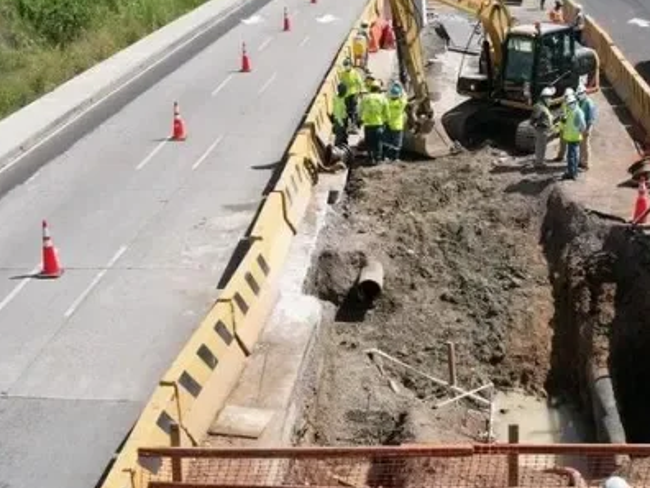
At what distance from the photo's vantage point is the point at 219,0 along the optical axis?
48593 millimetres

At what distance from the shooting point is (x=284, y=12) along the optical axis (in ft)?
147

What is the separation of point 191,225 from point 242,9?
29.2 meters

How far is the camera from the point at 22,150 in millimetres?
25264

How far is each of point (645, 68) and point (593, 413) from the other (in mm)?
18650

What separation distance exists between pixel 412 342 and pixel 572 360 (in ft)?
8.64

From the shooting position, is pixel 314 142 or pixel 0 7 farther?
pixel 0 7

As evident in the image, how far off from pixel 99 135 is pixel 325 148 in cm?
640

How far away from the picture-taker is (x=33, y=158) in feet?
80.7

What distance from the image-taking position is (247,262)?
1541 cm

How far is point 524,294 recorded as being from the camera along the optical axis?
61.6ft

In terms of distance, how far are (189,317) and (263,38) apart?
82.5 ft

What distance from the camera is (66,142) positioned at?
26.0 m

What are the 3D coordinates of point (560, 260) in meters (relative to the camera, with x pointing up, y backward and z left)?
(-0.28, -18.71, -3.97)

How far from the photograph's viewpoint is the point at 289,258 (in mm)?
17691

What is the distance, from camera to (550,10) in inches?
1722

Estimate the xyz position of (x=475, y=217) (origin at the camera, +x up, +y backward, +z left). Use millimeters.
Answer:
(477, -20255, -2722)

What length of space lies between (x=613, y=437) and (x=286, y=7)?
3478 centimetres

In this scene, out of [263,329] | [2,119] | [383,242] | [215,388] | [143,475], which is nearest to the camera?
[143,475]

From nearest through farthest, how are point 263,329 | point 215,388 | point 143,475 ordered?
point 143,475, point 215,388, point 263,329

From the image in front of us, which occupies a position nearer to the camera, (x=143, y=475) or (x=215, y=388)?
(x=143, y=475)

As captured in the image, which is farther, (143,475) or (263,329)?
(263,329)

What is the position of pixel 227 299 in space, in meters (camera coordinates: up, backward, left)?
(-0.68, -13.87, 1.18)
